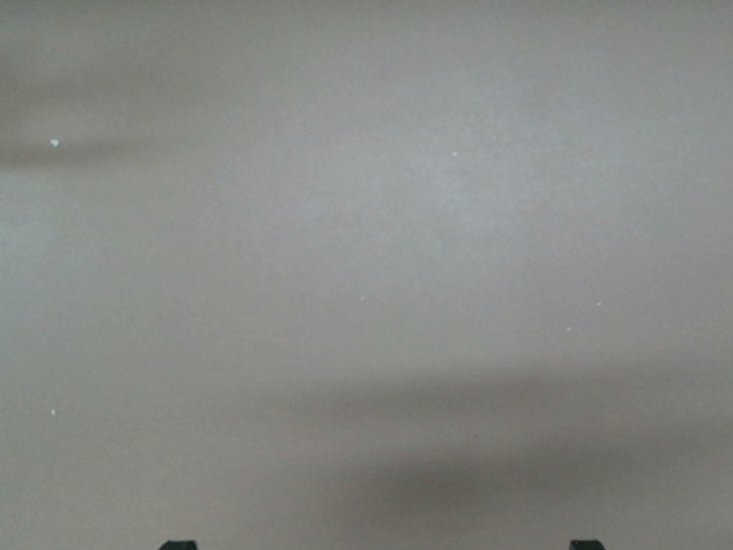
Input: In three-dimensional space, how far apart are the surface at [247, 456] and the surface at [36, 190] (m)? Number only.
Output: 0.306
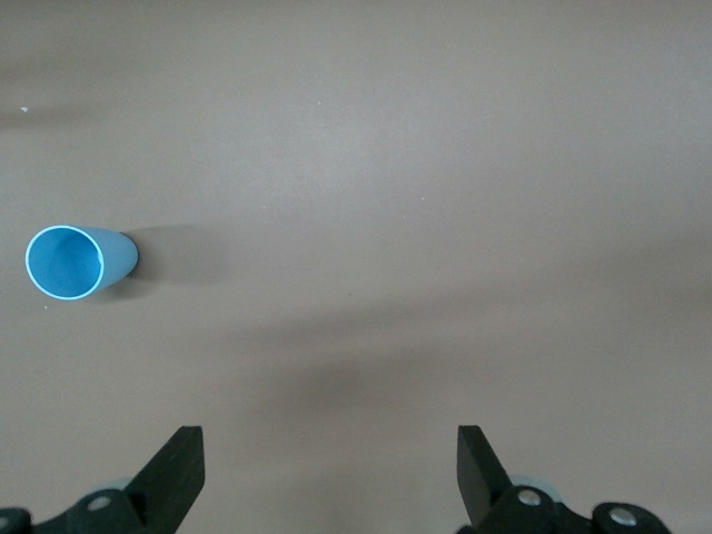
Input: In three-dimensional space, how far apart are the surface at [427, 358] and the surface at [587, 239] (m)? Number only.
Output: 0.266
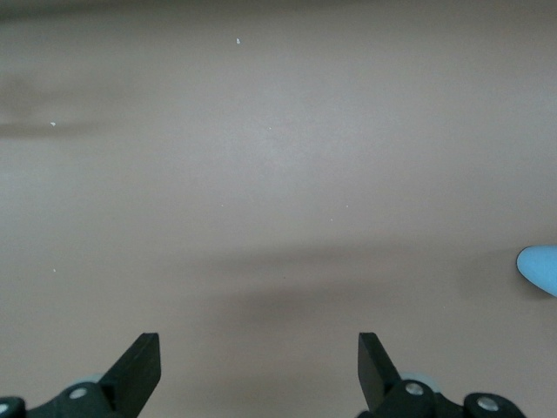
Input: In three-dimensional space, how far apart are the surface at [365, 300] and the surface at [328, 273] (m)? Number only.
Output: 0.076
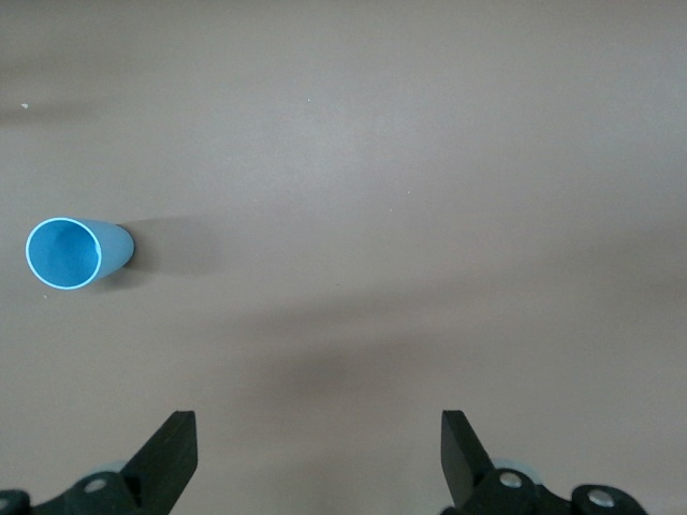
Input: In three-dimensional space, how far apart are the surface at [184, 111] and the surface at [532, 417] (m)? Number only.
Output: 0.646
